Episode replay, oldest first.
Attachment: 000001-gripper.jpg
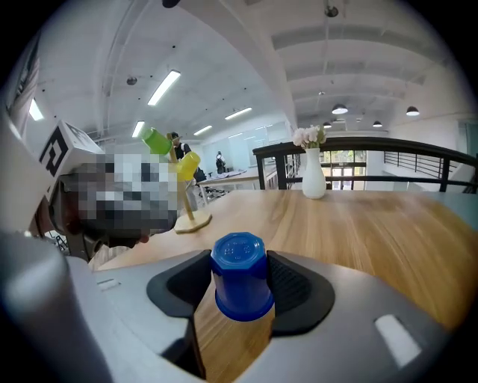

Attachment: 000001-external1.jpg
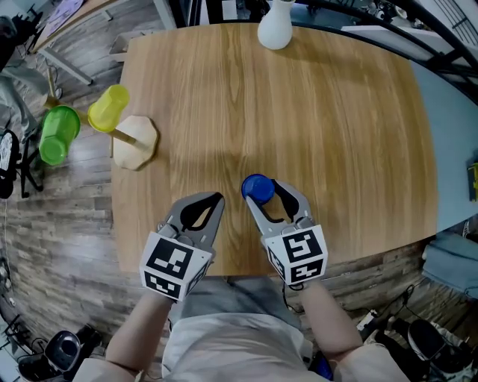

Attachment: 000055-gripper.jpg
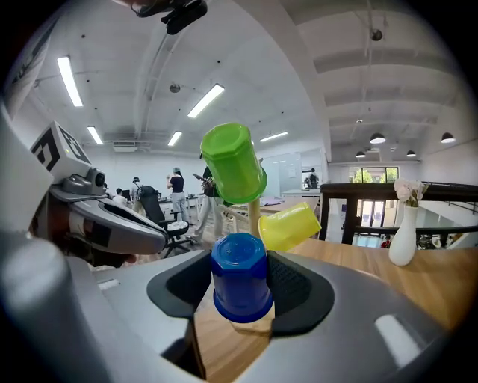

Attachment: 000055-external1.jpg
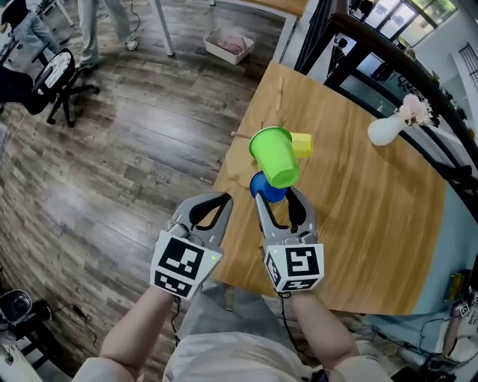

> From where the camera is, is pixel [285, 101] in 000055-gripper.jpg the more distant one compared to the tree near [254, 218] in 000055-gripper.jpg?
Yes.
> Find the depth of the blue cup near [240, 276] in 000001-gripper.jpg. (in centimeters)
7
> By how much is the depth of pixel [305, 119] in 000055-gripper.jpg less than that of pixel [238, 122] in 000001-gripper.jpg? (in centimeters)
123
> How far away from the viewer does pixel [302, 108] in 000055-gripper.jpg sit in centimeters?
312
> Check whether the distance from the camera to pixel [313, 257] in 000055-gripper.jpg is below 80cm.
Yes.
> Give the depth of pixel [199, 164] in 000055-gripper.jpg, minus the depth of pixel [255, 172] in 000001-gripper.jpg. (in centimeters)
403
